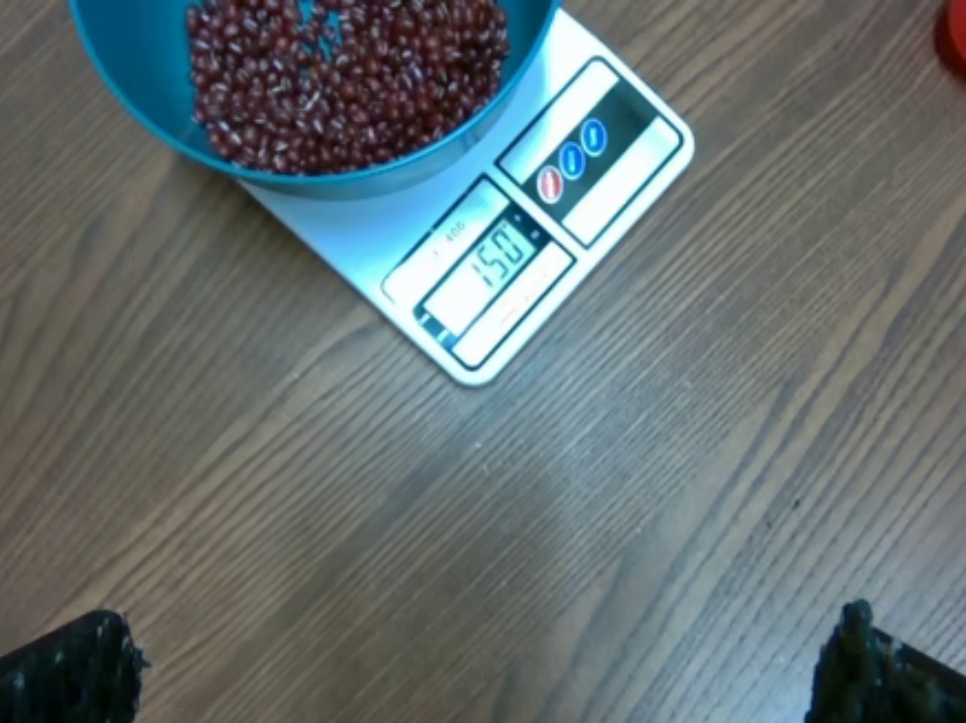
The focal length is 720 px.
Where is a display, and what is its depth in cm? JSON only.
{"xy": [507, 250], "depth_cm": 31.2}
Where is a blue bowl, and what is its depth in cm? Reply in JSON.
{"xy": [142, 67], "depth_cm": 25.6}
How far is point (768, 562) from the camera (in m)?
0.317
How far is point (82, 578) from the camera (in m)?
0.320
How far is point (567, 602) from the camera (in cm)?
31.7
